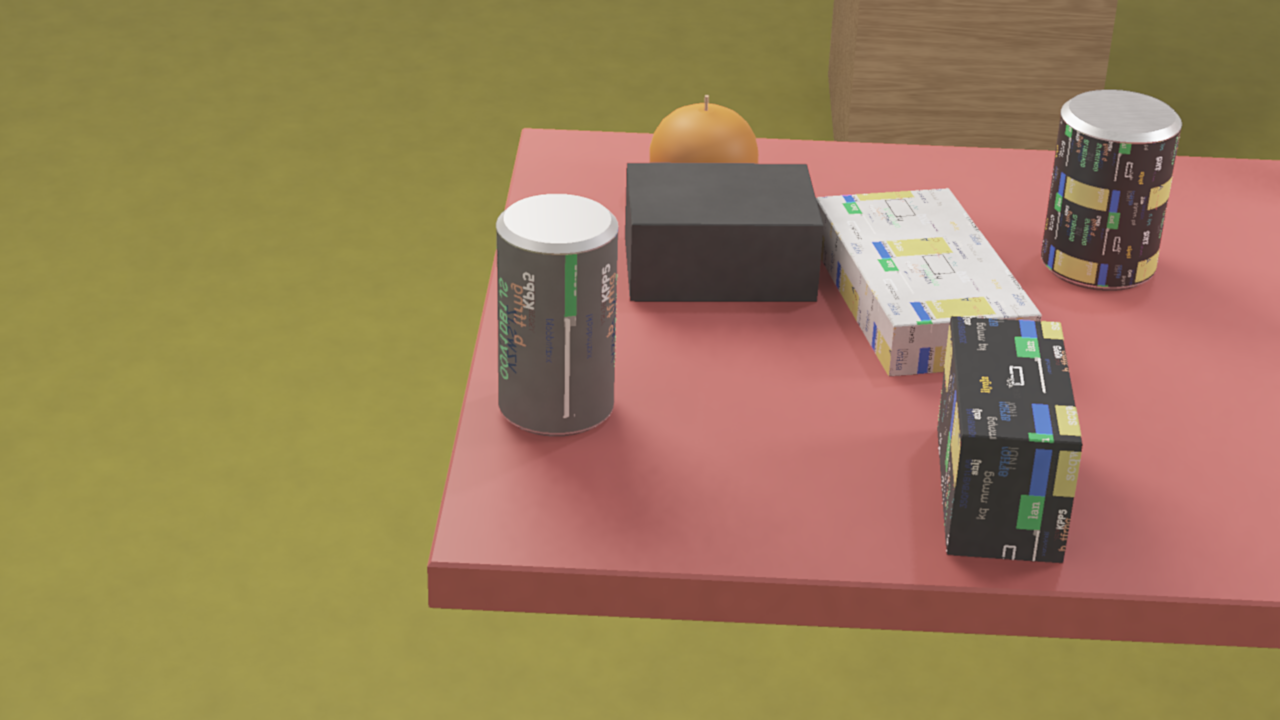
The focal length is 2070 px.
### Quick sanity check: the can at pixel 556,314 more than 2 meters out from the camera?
no

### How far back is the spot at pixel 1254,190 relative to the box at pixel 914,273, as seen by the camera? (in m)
The spot at pixel 1254,190 is farther by 0.19 meters.

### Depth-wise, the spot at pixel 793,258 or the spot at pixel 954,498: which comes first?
That's the spot at pixel 954,498.

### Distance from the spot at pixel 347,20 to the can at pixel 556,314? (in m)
I'd say 2.59 meters.

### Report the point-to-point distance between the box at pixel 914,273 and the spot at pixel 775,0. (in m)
I'd say 2.54 meters.

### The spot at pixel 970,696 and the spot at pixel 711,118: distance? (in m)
approx 0.92 meters

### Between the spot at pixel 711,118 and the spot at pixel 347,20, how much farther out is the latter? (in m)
Around 2.22 meters deeper.

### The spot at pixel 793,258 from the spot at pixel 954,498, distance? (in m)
Estimated: 0.27 meters.

